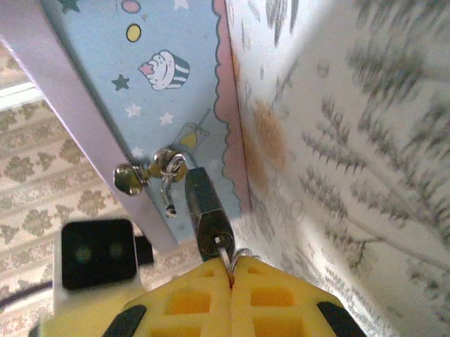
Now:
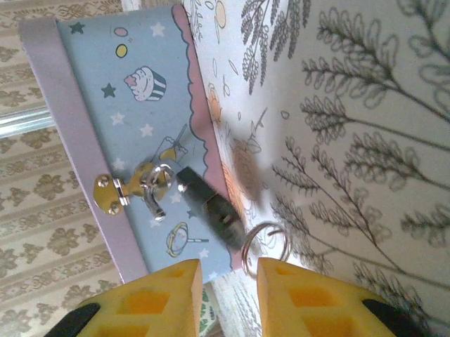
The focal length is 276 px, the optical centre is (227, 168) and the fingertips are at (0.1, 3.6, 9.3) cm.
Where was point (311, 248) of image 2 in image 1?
[349, 233]
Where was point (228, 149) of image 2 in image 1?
[249, 115]
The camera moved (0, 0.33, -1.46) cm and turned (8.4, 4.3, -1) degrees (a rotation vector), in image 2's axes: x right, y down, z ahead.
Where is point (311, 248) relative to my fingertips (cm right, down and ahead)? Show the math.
Same point in image 1: (349, 233)
Lens distortion: small
Corrected for the turn = (349, 233) rotated by (-8.4, -4.3, 1) degrees = (328, 277)
Disparity in y = 277 - 248 = 29 px
Pixels from centre = 277 - 168 = 109 px
Depth = (focal length * move down - pixels from centre * move ahead) / disparity = (276 * 0.33 - 109 * (-1.46)) / 29 = (91.08 - (-159.14)) / 29 = 250.22 / 29 = 8.6 cm
Right of the camera = (x - centre x) * depth / focal length = (311 - 227) * 8.6 / 276 = 2.6 cm
Down from the camera = (y - centre y) * depth / focal length = (248 - 168) * 8.6 / 276 = 2.5 cm
From the fingertips = (right, down, depth) - fingertips = (2.6, 2.5, 8.6) - (0.1, 3.6, 9.3) = (2.5, -1.1, -0.7) cm
If I closed now, would that point be between the fingertips? maybe
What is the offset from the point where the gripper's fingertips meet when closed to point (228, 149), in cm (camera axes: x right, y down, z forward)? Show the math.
Same point in image 1: (249, 115)
Lens distortion: small
Corrected for the turn = (249, 115) rotated by (-8.4, -4.3, 1) degrees = (229, 156)
Disparity in y = 156 - 149 = 7 px, too small to triangulate
Depth ~ 14.2 cm
Right of the camera = (x - centre x) * depth / focal length = (228 - 227) * 14.2 / 276 = 0.1 cm
Down from the camera = (y - centre y) * depth / focal length = (149 - 168) * 14.2 / 276 = -1.0 cm
From the fingertips = (right, down, depth) - fingertips = (0.1, -1.0, 14.2) - (0.1, 3.6, 9.3) = (0.0, -4.6, 4.9) cm
If I closed now, would that point be between the fingertips? no
